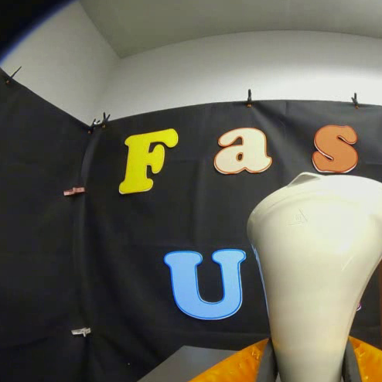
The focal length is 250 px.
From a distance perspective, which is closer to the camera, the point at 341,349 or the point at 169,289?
the point at 341,349

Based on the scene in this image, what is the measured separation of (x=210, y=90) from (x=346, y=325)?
1332 mm

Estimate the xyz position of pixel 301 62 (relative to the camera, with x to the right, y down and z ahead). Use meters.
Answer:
(0.500, -0.855, 1.175)

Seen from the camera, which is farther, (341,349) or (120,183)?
(120,183)

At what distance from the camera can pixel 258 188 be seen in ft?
3.232

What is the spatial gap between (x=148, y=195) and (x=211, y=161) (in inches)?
12.33

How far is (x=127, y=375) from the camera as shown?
0.952m

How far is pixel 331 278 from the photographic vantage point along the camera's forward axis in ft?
0.332

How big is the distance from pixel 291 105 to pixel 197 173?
1.806 feet

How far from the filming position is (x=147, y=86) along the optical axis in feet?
4.638

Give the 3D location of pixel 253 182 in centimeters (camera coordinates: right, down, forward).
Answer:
(24.8, -4.1, 100.0)

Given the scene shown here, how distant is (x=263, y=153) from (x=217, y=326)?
83.7 cm

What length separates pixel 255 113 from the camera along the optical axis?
109.5 centimetres

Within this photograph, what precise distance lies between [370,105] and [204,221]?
3.299 feet

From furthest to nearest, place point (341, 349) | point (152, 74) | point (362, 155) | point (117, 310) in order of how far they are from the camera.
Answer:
point (152, 74) > point (117, 310) > point (362, 155) > point (341, 349)

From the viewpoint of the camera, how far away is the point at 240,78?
4.027ft

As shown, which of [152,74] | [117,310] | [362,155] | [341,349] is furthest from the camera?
[152,74]

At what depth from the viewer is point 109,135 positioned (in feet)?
4.248

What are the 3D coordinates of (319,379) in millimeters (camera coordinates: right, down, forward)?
(49, 102, 76)

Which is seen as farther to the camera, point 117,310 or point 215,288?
point 117,310

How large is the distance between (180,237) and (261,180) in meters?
0.422

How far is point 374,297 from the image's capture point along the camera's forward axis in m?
0.709

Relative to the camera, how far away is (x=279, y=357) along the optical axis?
9.7 centimetres
